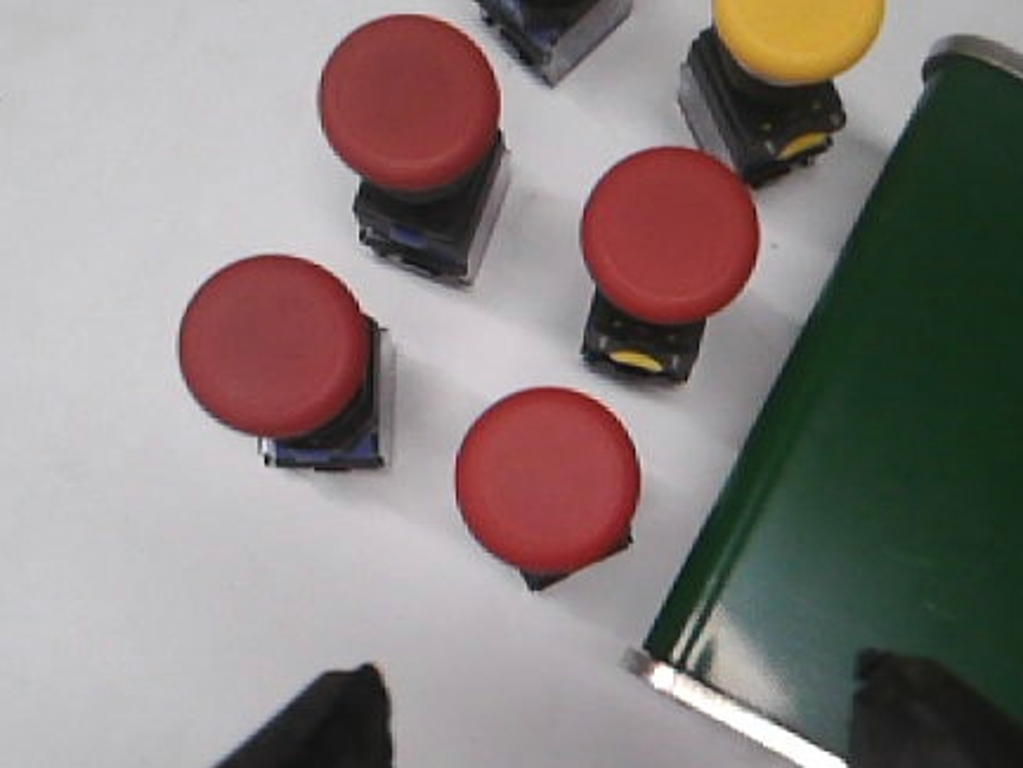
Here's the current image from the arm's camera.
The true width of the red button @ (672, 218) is 1.5 in.
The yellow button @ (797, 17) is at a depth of 10.0 in.
